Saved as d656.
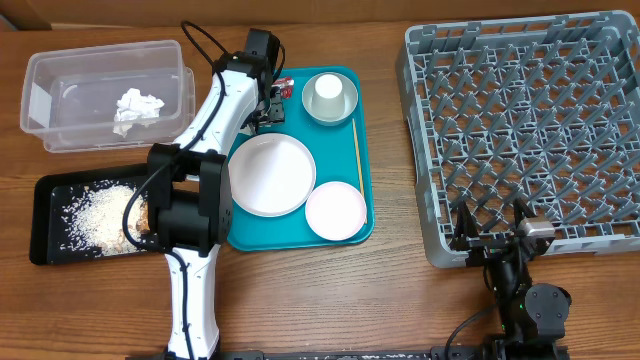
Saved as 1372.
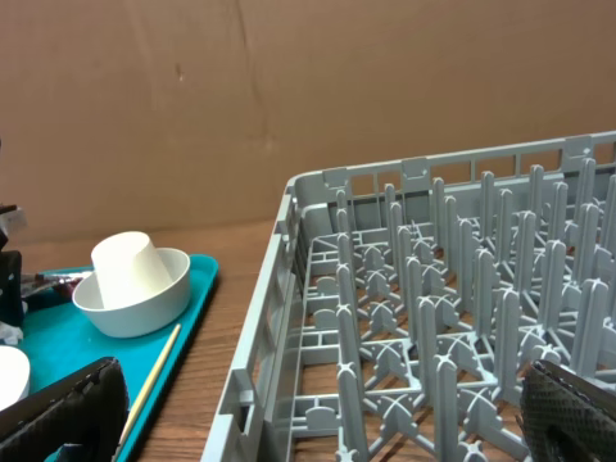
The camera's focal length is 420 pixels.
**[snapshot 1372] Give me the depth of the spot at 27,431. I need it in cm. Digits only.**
6.7

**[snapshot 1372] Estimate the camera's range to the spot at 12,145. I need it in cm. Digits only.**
65.5

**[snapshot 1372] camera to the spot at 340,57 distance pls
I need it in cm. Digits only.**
53.7

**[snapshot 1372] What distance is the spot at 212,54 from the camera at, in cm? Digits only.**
55.4

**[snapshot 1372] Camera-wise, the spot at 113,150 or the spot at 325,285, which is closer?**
spot at 325,285

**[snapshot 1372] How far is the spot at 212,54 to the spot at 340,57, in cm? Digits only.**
17.0

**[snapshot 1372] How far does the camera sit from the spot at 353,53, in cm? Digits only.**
53.2

